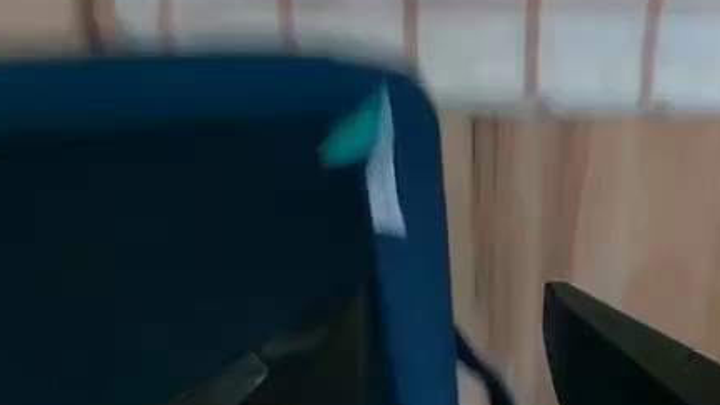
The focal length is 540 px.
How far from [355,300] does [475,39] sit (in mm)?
186

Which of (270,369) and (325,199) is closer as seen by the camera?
(270,369)

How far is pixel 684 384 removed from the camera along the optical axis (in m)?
0.06

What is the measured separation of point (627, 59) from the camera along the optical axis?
0.794ft

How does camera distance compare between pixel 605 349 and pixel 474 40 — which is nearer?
pixel 605 349

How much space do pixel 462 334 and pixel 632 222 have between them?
0.10 meters

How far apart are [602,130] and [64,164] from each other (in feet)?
0.84

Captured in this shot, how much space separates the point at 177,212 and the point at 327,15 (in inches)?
4.57

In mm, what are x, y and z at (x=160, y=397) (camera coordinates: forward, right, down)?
(290, -104, 103)

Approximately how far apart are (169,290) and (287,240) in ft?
0.21

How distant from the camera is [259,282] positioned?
27.2 centimetres

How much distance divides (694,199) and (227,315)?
0.24 m

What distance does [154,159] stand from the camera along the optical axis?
0.858ft

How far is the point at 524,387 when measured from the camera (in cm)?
28.5

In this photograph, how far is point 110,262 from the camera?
275 millimetres

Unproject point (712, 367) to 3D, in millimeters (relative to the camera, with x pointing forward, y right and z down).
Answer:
(66, 47, 22)

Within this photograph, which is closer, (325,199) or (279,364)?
(279,364)

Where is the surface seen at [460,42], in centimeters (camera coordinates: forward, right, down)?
(24.7, 4.7, -7.3)

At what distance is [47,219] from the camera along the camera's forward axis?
27.2 cm

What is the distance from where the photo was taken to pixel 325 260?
268mm

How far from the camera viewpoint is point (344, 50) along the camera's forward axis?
25.2 centimetres
